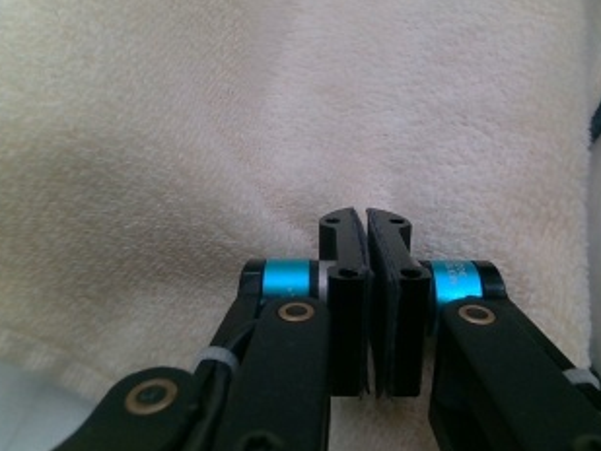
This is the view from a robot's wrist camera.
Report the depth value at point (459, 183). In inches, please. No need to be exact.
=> 5 inches.
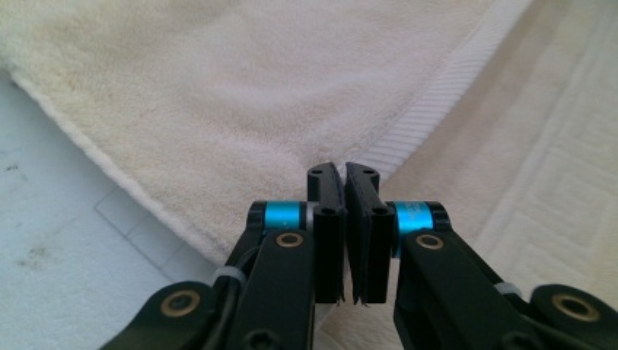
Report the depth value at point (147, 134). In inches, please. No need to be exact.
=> 6 inches.
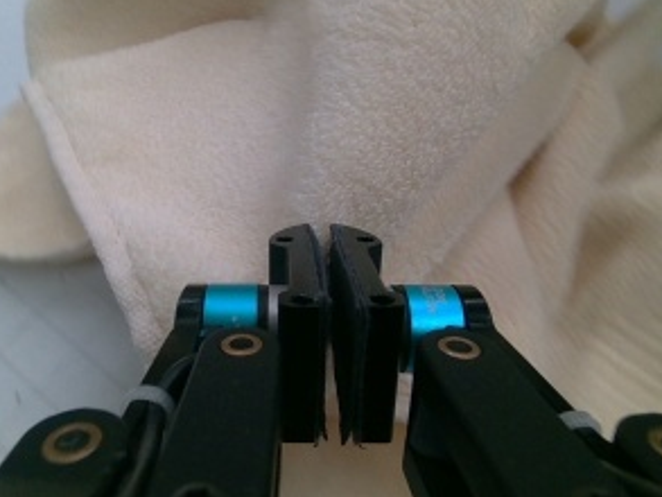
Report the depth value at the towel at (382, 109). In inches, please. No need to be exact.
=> 5 inches.
